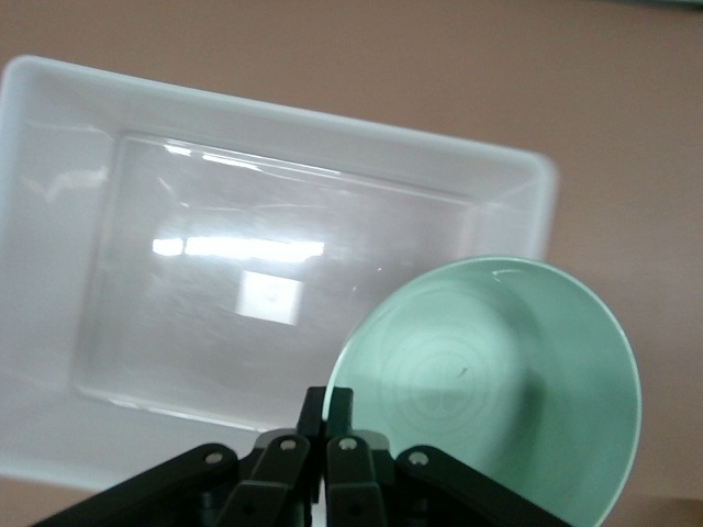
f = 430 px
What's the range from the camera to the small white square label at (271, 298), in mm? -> It's 341 mm away.
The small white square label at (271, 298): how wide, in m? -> 0.047 m
